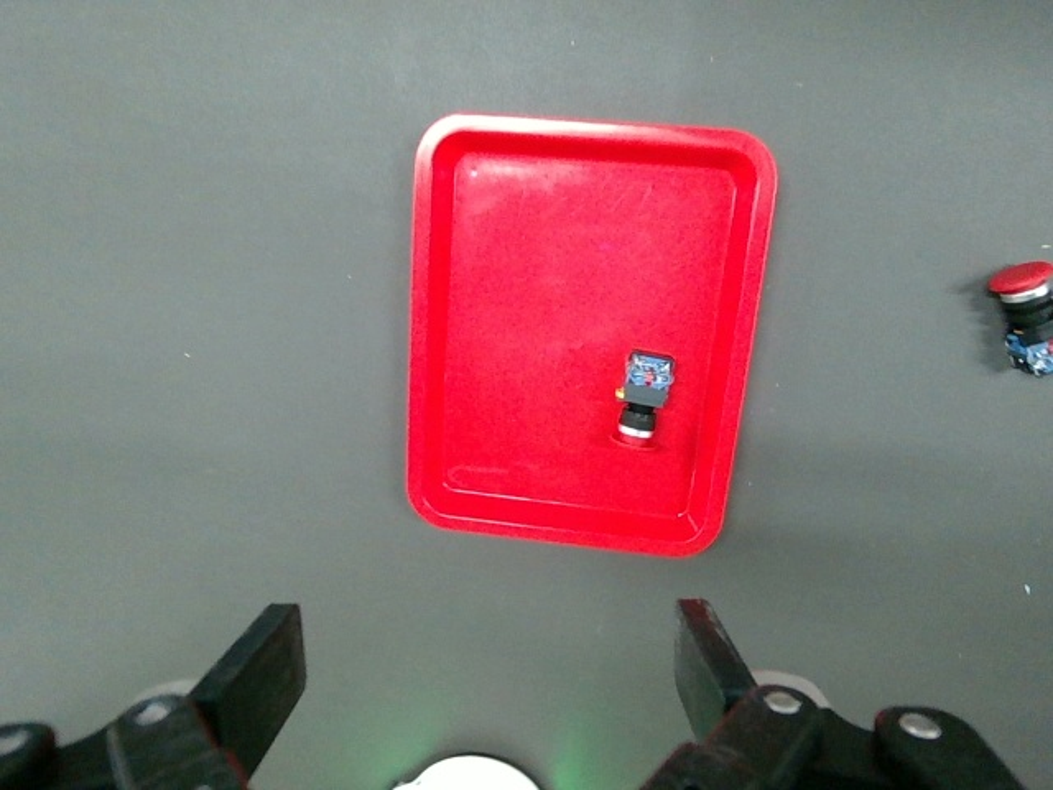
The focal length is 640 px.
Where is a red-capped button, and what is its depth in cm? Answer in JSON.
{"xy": [1017, 278], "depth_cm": 45.4}
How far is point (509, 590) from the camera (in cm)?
58.8
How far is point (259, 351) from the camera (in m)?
0.556
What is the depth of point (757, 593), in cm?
56.0
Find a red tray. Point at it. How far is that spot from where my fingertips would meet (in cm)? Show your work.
Where the fingertips would meet: pixel (491, 643), depth ~ 16.4 cm
Red tray: pixel (576, 246), depth ~ 50.4 cm
Forward = object depth - fingertip depth = 50.4 - 16.4 = 34.0 cm
Right of the fingertips ~ 4.6 cm
Down from the fingertips ~ -18.5 cm
Straight-line distance = sqrt(forward**2 + right**2 + down**2) = sqrt(34.0**2 + 4.6**2 + (-18.5)**2) = 39.0 cm
